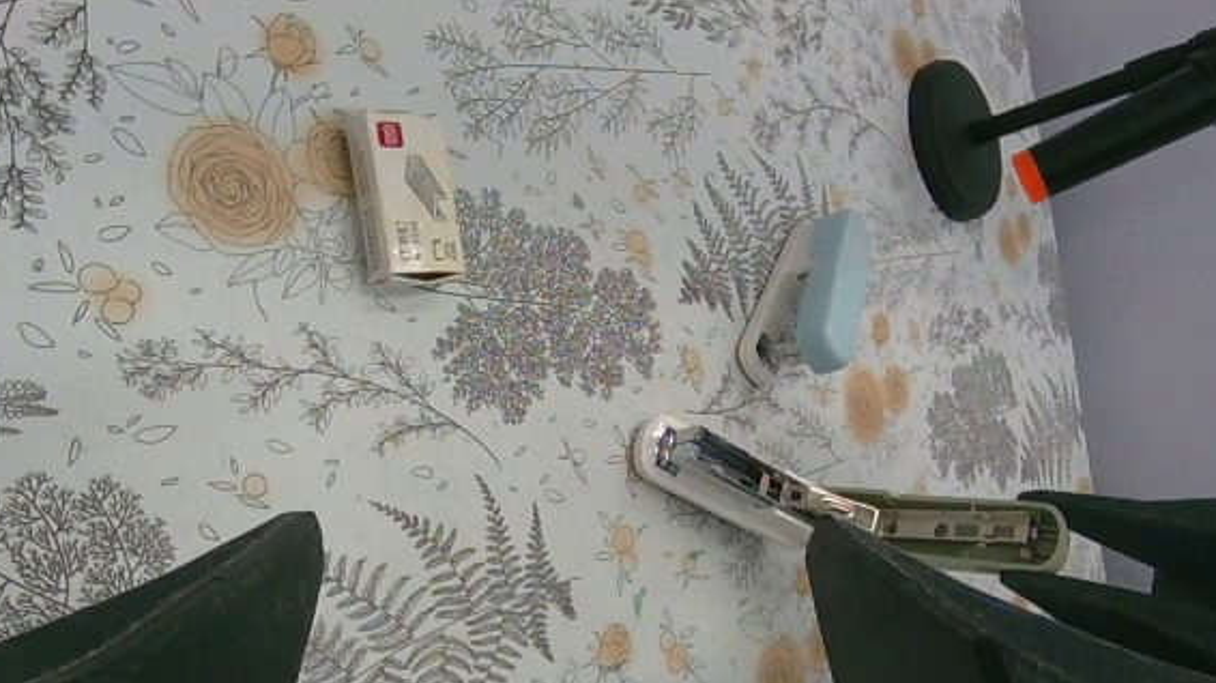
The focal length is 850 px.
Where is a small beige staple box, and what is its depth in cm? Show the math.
Location: (402, 168)
Edge pixels: (391, 113), (418, 281)
Span in the image = √((418 - 391)² + (281 - 113)²) = 170 px
True span ≈ 5.6 cm
Distance = focal length × true span / span in the image = 850 × 5.6 / 170 = 28.0 cm
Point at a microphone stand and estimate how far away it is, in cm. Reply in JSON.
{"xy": [1214, 80], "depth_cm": 44.3}
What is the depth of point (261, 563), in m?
0.121
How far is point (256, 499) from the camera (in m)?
0.254
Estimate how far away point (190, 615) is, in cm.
9.8
